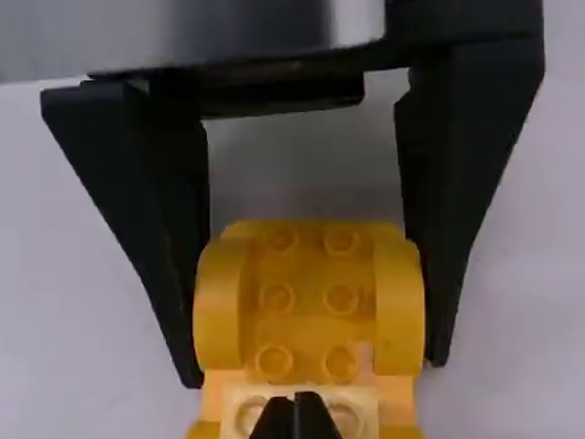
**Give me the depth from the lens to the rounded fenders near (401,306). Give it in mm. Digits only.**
109

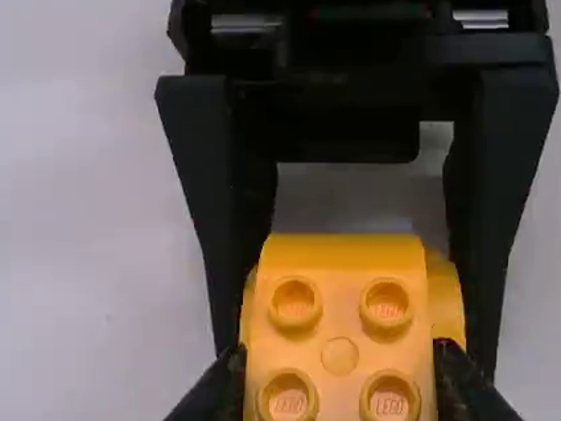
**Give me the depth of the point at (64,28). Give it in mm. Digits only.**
302

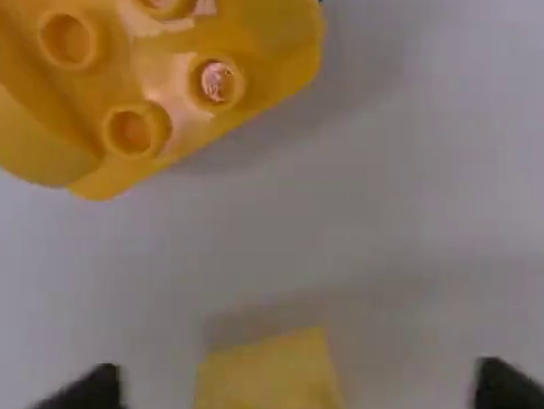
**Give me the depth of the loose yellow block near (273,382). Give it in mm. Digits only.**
94

